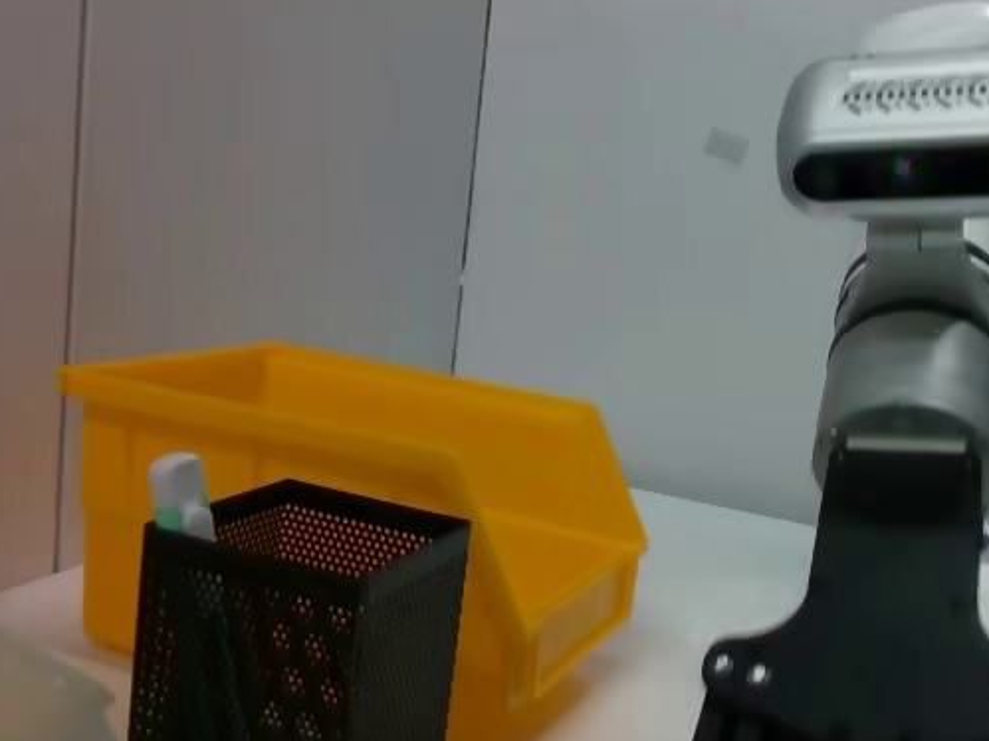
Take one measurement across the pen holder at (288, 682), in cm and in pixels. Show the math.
Physical size: about 9.6 cm
Opposite edges: (133, 655), (453, 677)
Size in pixels = sqrt((453 - 133)^2 + (677 - 655)^2) = 321 px
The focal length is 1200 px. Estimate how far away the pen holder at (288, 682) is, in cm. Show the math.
Depth = focal length * physical size / size in pixels = 1200 * 9.6 / 321 = 35.9 cm
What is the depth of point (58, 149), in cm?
56.1
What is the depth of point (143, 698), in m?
0.351
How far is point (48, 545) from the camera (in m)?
0.594
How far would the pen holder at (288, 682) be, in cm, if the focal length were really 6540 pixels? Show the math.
Depth = focal length * physical size / size in pixels = 6540 * 9.6 / 321 = 195.6 cm
